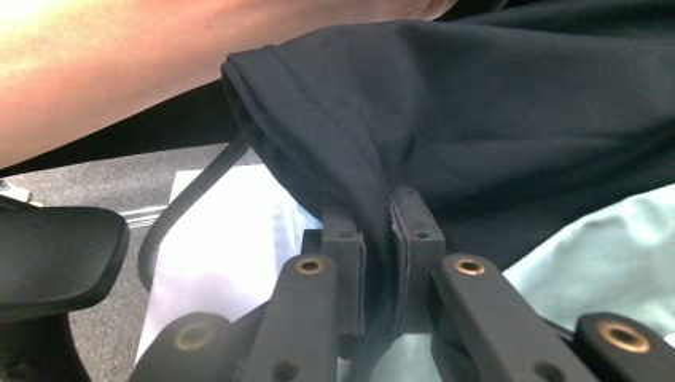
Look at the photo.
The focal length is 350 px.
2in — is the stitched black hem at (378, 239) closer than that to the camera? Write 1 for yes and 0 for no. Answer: 0
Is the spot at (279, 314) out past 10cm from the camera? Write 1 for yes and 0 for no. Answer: 0
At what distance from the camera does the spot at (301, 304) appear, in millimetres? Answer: About 61mm
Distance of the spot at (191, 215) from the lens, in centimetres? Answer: About 32.4cm
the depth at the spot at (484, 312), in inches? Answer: About 2.3in
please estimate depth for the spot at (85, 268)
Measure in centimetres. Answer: About 24.0cm
